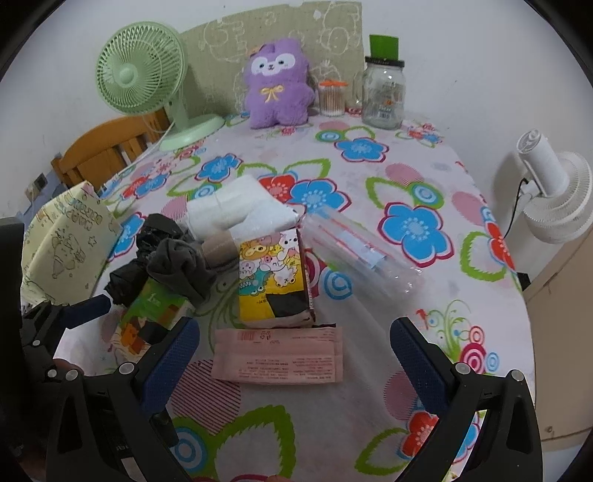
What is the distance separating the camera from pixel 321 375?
130 millimetres

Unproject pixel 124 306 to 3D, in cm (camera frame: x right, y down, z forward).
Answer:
(-17.6, 5.4, 18.3)

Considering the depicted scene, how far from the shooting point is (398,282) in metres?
0.157

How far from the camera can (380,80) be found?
284 mm

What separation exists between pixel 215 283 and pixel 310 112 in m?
0.435

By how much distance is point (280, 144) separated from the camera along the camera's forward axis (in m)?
0.341

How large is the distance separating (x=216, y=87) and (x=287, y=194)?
457mm

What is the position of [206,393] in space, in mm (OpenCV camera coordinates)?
(-63, 101, 133)

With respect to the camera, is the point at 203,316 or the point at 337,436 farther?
the point at 203,316

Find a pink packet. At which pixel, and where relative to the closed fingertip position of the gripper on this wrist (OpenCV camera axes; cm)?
(279, 355), offset (-1.1, 3.0, 1.1)

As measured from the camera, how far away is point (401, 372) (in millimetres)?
129

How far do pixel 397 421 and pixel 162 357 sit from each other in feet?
0.464

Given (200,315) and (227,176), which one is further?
(227,176)

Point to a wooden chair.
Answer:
[107,152]

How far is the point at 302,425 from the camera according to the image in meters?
0.116

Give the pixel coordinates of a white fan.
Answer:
(552,192)

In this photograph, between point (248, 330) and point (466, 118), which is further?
point (466, 118)

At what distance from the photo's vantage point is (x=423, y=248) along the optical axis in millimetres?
188

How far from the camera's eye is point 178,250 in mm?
155

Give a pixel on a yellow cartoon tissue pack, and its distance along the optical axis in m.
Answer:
(272, 274), 0.162 m

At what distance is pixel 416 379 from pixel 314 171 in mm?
259

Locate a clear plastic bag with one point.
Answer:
[355,248]
